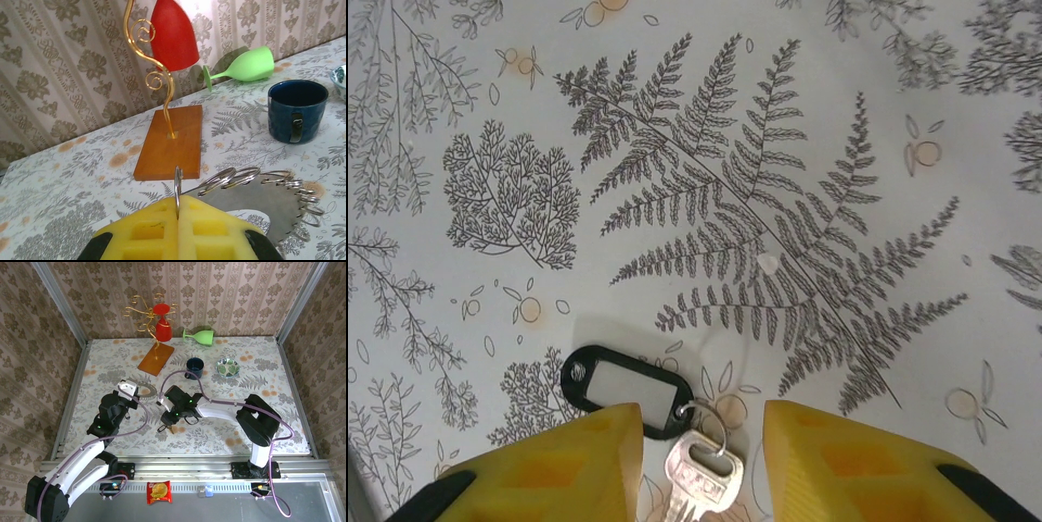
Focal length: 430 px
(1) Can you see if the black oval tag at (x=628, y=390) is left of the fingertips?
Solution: Yes.
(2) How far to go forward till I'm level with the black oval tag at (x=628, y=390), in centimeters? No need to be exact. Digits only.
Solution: 4
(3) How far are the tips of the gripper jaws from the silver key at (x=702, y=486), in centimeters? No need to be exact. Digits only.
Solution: 5
